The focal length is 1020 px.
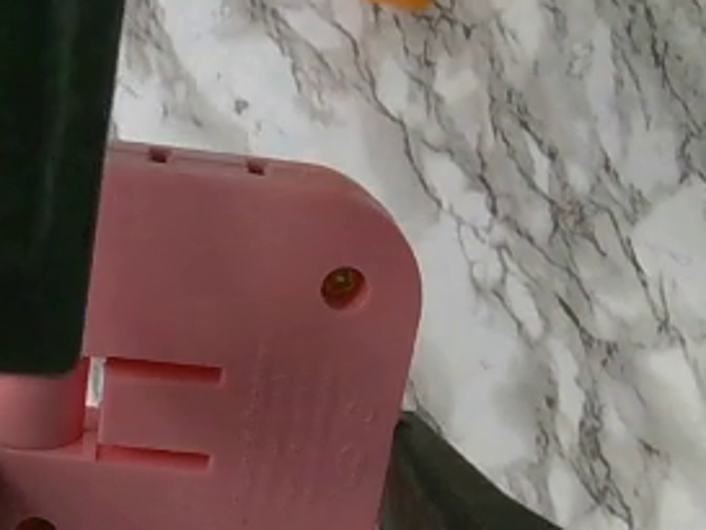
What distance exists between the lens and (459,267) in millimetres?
381

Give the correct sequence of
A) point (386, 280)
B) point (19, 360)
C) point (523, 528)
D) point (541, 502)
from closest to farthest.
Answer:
1. point (19, 360)
2. point (523, 528)
3. point (386, 280)
4. point (541, 502)

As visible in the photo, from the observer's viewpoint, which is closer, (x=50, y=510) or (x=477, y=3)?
(x=50, y=510)

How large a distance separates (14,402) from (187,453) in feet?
0.077

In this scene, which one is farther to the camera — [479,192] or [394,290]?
[479,192]

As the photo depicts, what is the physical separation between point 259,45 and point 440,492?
339 mm

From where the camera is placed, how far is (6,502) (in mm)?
129

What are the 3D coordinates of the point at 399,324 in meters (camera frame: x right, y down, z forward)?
(0.006, 0.008, 0.131)

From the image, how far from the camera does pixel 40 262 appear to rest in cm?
7.2

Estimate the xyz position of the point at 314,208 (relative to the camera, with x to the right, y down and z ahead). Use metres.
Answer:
(-0.005, -0.007, 0.124)

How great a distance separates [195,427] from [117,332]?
1.6 centimetres

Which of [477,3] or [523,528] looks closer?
[523,528]

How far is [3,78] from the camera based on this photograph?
0.212 ft

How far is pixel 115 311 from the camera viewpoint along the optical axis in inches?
4.86

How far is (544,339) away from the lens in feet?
1.199

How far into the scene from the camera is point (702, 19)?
333 millimetres

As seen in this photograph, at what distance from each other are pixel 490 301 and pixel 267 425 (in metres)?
0.253

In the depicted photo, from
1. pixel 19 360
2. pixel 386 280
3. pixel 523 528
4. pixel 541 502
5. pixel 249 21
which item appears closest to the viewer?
pixel 19 360

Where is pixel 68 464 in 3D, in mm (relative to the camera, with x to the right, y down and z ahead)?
(-37, 26, 128)

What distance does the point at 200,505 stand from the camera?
0.132m

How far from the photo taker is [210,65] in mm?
440
